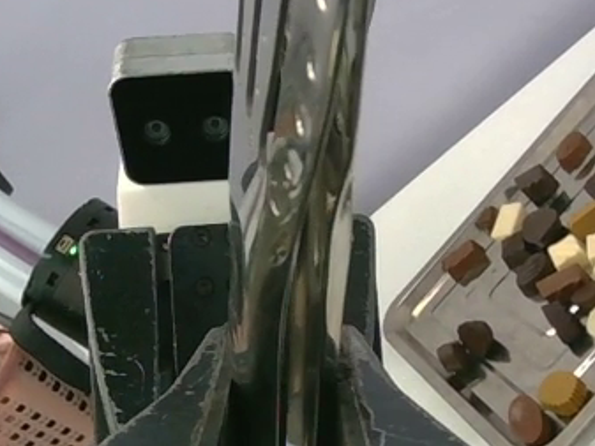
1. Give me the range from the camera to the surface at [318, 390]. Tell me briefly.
About 11.1 cm.
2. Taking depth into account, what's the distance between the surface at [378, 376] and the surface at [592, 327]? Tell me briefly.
Estimated: 45.4 cm.
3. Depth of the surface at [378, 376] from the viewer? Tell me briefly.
That's 11.2 cm.
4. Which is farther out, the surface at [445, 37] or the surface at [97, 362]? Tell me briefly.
The more distant is the surface at [445, 37].
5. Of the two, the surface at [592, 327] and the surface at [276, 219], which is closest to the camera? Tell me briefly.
Looks like the surface at [276, 219].
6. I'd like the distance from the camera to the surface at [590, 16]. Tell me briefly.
I'd estimate 82.0 cm.
